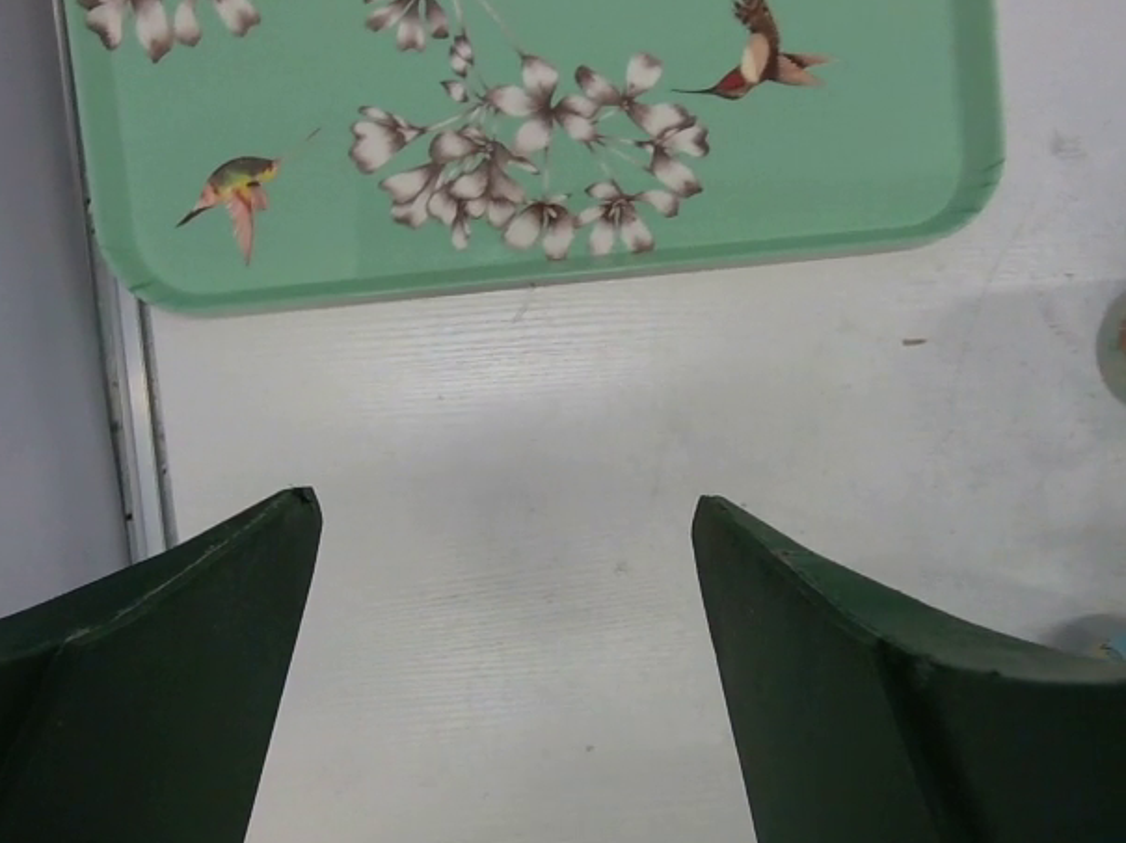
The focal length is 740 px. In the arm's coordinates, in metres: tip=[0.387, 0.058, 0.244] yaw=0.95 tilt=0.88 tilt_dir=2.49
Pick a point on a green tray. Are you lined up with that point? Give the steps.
Green tray: pixel (531, 157)
Where the gripper would land if lowered vertically: (505, 456)
Gap right in the picture ≈ 0.011 m
Gap up in the picture ≈ 0.151 m
Picture right, in the arm's axes = (cos(yaw), sin(yaw)) = (cos(0.95), sin(0.95)) = (0.582, 0.813)
Picture up, in the arm's axes = (-sin(yaw), cos(yaw)) = (-0.813, 0.582)
Move = gap right * picture right + gap up * picture up = 0.011 * (0.582, 0.813) + 0.151 * (-0.813, 0.582) = (-0.116, 0.097) m
New position = tip + move = (0.387, 0.058) + (-0.116, 0.097) = (0.271, 0.155) m
Distance to move = sqrt((-0.116)^2 + 0.097^2) = 0.151 m
Lined up (within 0.02 m)? 0.151 >= 0.02, so no
